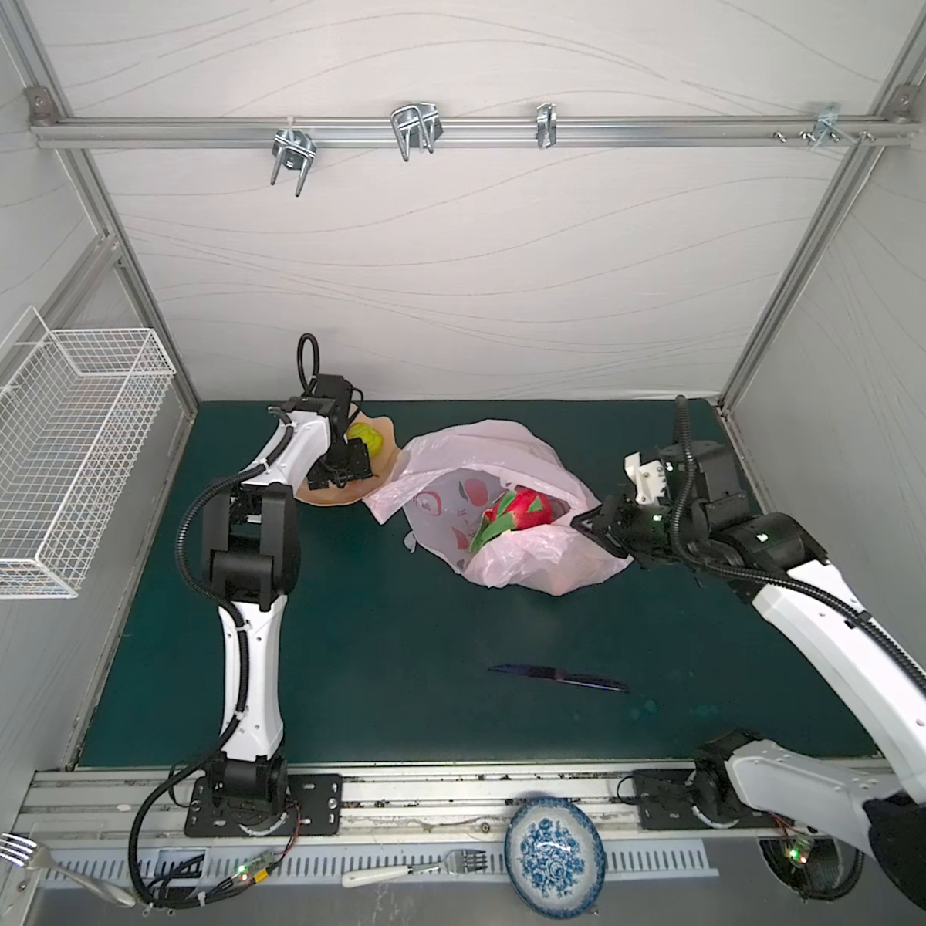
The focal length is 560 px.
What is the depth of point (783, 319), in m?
1.09
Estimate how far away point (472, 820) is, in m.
0.74
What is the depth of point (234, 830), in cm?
73.0
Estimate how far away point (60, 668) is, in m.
0.83
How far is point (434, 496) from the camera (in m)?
1.03
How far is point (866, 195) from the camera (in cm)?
89.8
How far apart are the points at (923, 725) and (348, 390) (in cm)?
76.9
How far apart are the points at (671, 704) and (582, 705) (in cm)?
13.2
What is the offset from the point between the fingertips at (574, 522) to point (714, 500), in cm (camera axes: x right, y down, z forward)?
9.5, -4.6, -19.5
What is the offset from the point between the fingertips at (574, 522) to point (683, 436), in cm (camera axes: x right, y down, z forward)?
6.6, -11.1, -18.9
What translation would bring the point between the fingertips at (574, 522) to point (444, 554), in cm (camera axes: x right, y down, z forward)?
-17.6, 6.9, 14.6
